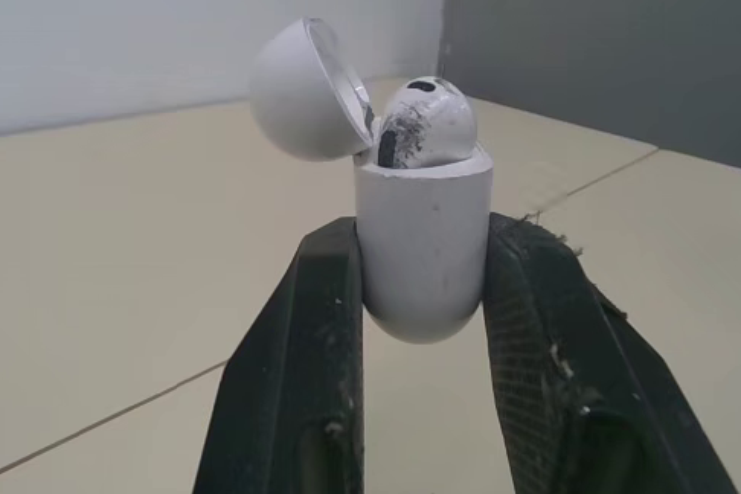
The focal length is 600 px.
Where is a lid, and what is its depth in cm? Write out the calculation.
Position in the image: (308, 101)
Opposite edges: (273, 39), (340, 157)
Apparent size = √((340 - 273)² + (157 - 39)²) = 136 px
Actual size ≈ 1.9 cm
Distance from the camera = focal length · actual size / apparent size = 600 · 1.9 / 136 = 8.4 cm
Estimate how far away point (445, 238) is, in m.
0.080
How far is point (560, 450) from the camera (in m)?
0.060
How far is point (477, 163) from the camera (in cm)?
8.2
